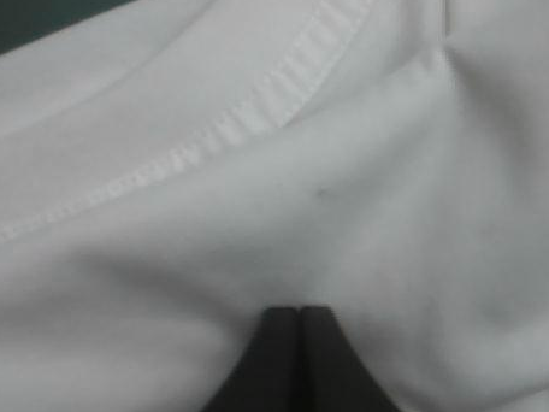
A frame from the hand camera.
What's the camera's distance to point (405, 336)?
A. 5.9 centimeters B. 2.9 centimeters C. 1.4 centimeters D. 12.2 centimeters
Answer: D. 12.2 centimeters
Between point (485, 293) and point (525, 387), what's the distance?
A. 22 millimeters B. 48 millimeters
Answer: A. 22 millimeters
